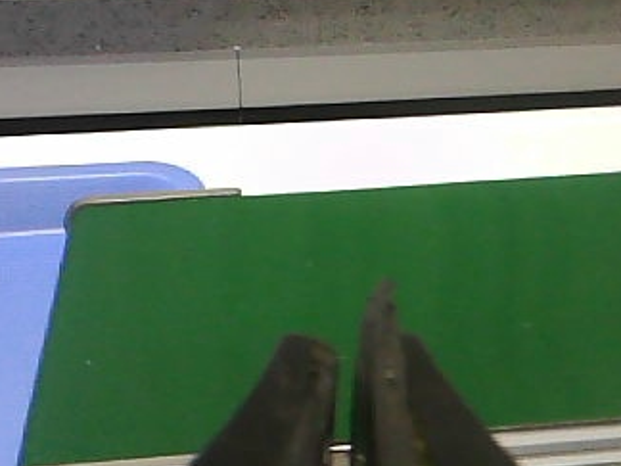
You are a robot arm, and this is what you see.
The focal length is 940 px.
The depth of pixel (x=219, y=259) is 16.2 inches.
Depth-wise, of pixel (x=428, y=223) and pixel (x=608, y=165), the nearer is pixel (x=428, y=223).
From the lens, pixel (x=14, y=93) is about 24.1 inches away.
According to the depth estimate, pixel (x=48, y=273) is 19.9 inches from the camera.
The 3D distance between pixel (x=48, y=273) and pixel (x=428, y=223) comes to 8.2 inches.
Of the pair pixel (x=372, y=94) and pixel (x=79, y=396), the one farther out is pixel (x=372, y=94).
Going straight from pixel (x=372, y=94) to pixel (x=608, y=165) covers 6.3 inches.
